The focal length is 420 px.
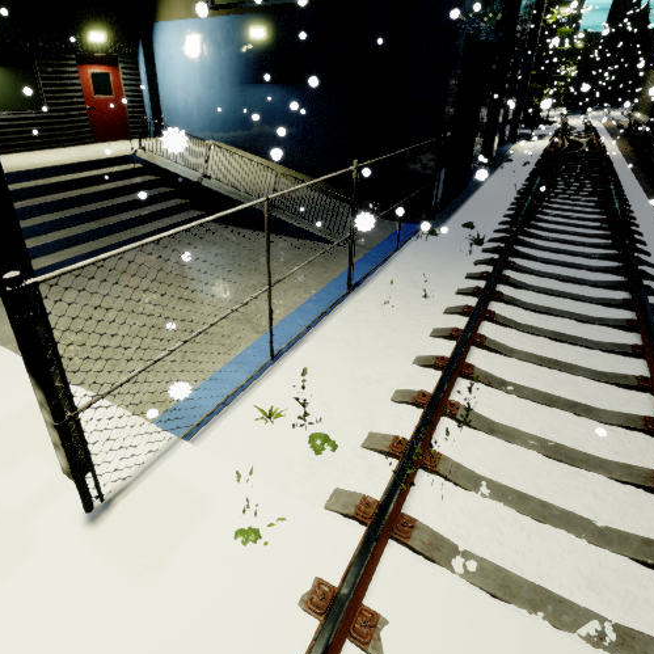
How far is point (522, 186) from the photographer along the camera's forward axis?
1462cm

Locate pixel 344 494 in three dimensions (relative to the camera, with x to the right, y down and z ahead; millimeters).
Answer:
(130, 1383, 3639)

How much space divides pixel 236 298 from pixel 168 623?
15.7 feet

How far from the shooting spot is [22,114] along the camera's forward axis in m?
10.5

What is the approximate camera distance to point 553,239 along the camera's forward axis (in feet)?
31.3

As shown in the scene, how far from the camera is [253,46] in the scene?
11490 mm

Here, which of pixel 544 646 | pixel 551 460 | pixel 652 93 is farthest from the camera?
pixel 652 93

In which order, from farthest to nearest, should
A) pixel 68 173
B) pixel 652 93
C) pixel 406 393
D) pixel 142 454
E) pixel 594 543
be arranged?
1. pixel 68 173
2. pixel 652 93
3. pixel 406 393
4. pixel 142 454
5. pixel 594 543

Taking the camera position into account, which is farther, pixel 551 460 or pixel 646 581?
pixel 551 460

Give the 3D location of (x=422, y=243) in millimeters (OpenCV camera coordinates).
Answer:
(2163, -1947, 9580)

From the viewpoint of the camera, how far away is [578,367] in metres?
5.34

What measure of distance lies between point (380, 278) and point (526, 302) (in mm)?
2424

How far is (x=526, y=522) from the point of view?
3546 mm

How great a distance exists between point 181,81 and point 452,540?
1497 cm

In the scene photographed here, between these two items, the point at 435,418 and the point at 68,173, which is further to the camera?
the point at 68,173

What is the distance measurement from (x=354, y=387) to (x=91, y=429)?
111 inches

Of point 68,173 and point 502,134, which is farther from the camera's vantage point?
point 502,134

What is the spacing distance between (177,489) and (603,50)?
10265cm

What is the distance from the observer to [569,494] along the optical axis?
149 inches

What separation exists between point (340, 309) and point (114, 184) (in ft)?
23.4

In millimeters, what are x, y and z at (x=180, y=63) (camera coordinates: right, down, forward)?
(-4814, -8634, 12824)

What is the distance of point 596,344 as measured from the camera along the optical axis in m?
5.82

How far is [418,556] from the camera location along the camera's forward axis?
3.24 metres
